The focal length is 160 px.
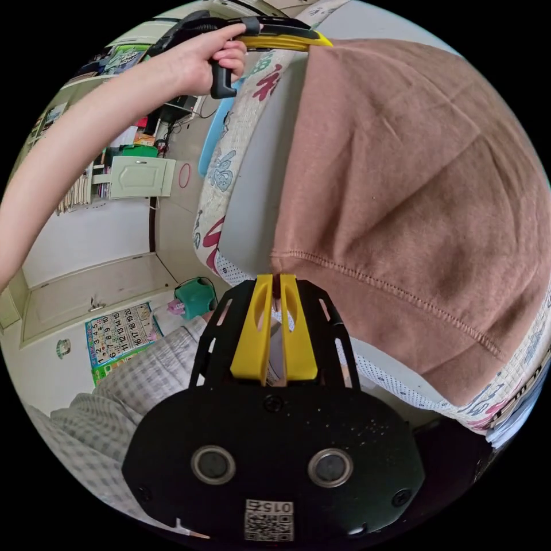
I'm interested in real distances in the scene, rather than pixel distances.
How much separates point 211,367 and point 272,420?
34mm

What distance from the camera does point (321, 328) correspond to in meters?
0.077

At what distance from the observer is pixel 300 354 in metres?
0.065

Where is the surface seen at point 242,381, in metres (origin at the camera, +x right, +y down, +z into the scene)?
(-0.014, 0.041, 0.058)

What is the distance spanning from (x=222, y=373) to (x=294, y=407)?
3.2 cm

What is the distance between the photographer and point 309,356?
0.064m

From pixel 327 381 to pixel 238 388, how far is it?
0.034 metres

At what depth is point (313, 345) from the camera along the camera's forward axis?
6.9cm

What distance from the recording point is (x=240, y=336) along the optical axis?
0.239 feet

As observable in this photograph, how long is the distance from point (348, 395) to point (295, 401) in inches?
0.76

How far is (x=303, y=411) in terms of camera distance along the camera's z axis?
0.042 meters

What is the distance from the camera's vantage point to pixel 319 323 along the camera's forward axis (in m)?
0.079

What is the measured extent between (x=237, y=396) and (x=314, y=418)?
2.7 cm

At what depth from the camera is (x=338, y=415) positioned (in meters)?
0.040

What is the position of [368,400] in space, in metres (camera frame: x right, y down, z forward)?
(0.033, 0.043, 0.043)

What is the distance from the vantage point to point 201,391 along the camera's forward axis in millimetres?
47

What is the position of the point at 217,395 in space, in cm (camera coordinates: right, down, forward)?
(-2.1, 4.0, 4.6)
